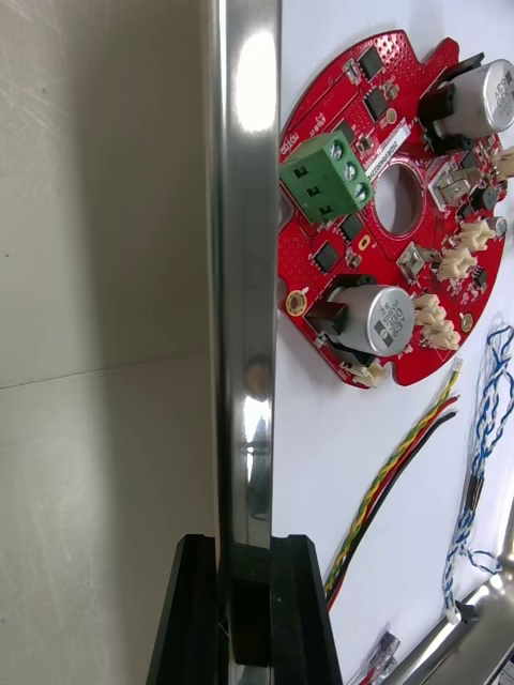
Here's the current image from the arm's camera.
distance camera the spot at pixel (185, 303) 123 millimeters
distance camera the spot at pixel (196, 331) 128 millimeters
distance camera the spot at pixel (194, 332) 127 millimeters
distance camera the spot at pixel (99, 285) 110 millimeters
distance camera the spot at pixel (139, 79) 101 millimeters
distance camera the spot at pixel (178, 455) 137 millimeters
